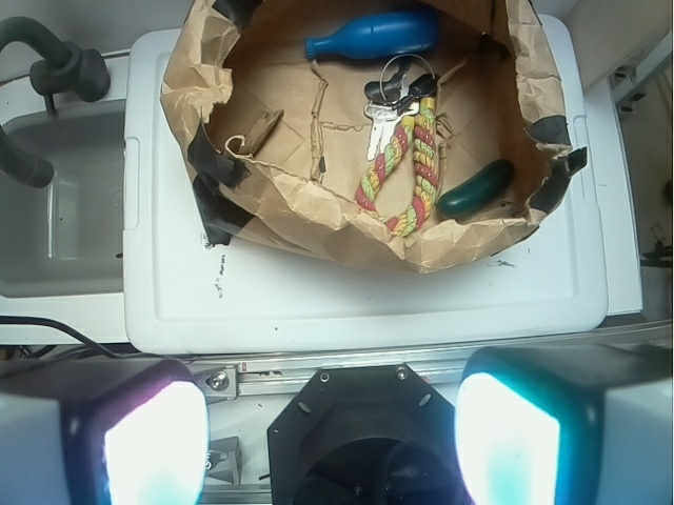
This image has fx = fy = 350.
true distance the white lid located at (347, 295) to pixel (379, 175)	11 cm
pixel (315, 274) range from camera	30 cm
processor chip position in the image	processor chip not visible
